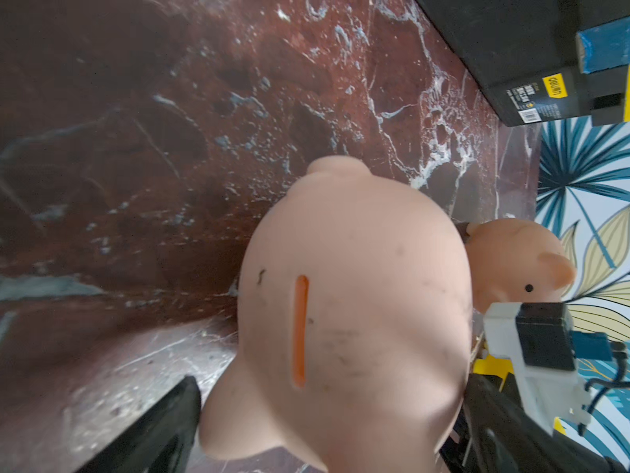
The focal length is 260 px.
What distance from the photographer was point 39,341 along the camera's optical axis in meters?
0.10

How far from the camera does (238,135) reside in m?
0.14

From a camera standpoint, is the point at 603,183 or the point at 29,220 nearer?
the point at 29,220

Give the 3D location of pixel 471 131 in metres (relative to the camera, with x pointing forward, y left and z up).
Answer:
(0.327, -0.201, 0.125)

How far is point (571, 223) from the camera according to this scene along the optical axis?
603 mm

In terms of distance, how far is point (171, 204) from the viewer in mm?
121

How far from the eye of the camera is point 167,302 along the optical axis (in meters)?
0.12

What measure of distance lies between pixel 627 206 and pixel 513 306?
25.79 inches

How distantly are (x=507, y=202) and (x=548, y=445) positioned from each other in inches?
19.57

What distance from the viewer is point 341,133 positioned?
7.19 inches

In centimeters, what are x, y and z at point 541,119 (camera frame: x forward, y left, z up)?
(36.0, -32.6, 15.7)

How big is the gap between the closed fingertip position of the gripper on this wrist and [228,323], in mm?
69

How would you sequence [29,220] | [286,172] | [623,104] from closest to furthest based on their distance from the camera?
[29,220] → [286,172] → [623,104]

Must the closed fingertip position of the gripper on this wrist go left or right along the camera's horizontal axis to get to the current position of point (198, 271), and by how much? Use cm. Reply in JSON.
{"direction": "left", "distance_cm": 6.1}

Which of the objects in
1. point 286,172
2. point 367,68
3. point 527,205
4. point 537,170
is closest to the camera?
point 286,172

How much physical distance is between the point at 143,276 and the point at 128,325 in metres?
0.02

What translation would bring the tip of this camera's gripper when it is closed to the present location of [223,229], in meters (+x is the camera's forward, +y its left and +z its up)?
(0.041, 0.052, 0.053)

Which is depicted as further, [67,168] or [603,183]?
[603,183]

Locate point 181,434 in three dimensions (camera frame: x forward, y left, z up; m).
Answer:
(0.086, 0.041, -0.058)

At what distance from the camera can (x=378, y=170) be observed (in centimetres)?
21.2

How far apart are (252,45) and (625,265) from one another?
0.83 metres

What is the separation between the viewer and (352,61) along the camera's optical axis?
0.18 m

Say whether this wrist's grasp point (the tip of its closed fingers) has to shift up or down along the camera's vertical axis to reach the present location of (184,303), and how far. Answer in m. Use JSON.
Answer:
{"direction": "up", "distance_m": 0.021}

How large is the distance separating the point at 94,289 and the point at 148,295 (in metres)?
0.02

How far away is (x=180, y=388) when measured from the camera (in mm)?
88

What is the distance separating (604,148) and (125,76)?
0.86m

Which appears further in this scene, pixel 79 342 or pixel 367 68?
pixel 367 68
